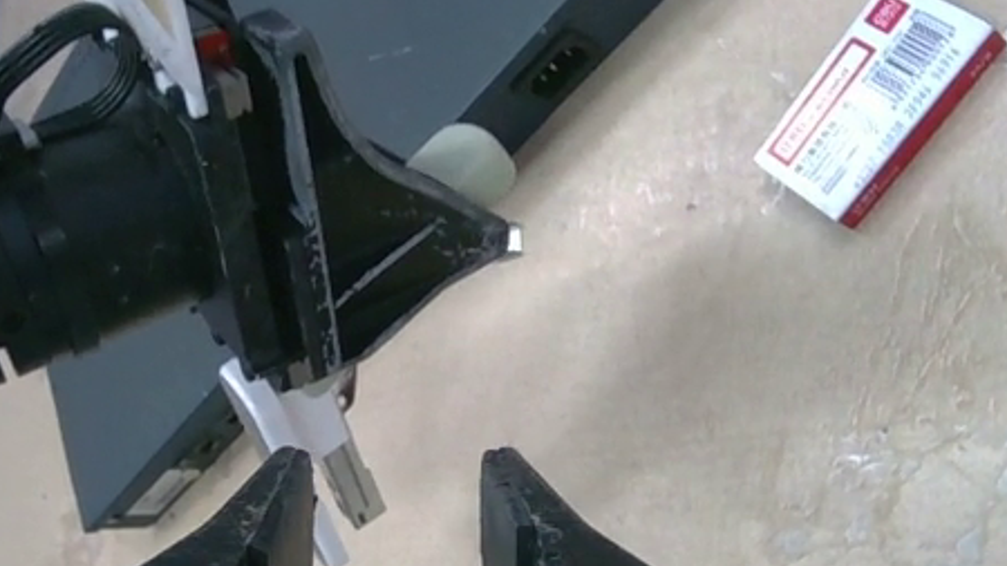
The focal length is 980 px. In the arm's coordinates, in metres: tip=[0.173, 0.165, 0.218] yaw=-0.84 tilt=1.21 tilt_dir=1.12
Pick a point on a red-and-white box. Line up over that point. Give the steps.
Red-and-white box: at (918, 50)
Going straight down, the gripper lands at: (894, 492)
Offset right in the image: about 0.023 m
Offset up in the image: about 0.131 m
Image right, in the arm's axes = (cos(yaw), sin(yaw)) = (cos(-0.84), sin(-0.84)) = (0.667, -0.745)
Image up, in the arm's axes = (-sin(yaw), cos(yaw)) = (0.745, 0.667)
Move = offset right * image right + offset up * image up = 0.023 * (0.667, -0.745) + 0.131 * (0.745, 0.667) = (0.113, 0.070) m
Target = tip + move = (0.173, 0.165) + (0.113, 0.070) = (0.286, 0.235) m
Length of the move = sqrt(0.113^2 + 0.070^2) = 0.133 m
Lined up to begin with (within 0.02 m)? 0.133 >= 0.02, so no
